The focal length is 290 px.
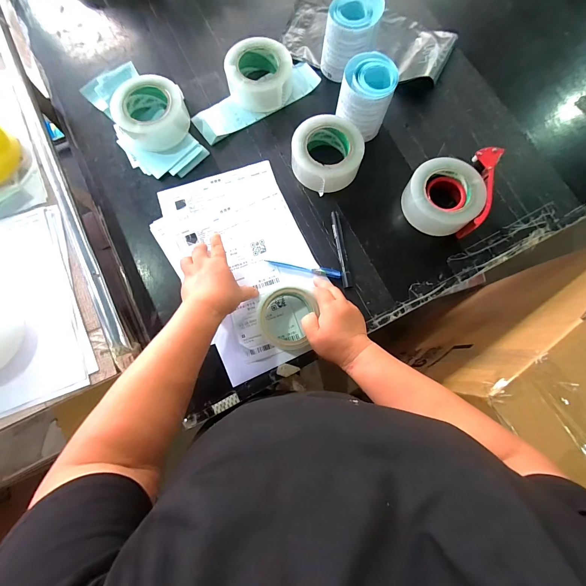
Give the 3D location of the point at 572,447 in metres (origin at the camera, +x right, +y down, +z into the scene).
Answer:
(0.388, 0.214, 0.404)

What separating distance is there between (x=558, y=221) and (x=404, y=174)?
30.6cm

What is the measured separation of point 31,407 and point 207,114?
581 mm

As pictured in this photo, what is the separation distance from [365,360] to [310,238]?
23.6 centimetres

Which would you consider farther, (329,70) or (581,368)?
(329,70)

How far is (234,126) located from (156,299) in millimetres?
364

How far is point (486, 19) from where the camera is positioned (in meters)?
0.66

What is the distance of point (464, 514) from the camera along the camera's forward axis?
17.7 centimetres

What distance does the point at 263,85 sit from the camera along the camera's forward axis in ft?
1.81

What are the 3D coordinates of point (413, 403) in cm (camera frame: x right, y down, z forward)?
(14.4, 13.2, 34.8)

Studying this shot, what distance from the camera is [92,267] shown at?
429mm

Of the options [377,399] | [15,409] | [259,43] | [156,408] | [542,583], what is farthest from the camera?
[259,43]

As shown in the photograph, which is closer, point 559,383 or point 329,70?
point 559,383

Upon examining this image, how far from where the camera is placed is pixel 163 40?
0.61 metres

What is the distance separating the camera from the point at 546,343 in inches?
17.50

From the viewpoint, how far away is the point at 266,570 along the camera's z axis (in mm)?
136

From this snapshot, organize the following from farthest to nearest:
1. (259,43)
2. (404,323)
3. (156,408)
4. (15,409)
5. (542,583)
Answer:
1. (404,323)
2. (259,43)
3. (15,409)
4. (156,408)
5. (542,583)

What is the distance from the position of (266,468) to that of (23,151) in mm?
675

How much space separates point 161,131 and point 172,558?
0.61 meters

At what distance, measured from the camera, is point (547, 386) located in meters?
0.42

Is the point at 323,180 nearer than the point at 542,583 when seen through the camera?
No

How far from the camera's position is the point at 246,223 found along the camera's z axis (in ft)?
1.71

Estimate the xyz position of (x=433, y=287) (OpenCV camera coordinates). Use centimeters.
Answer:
(24.5, -0.9, 50.9)
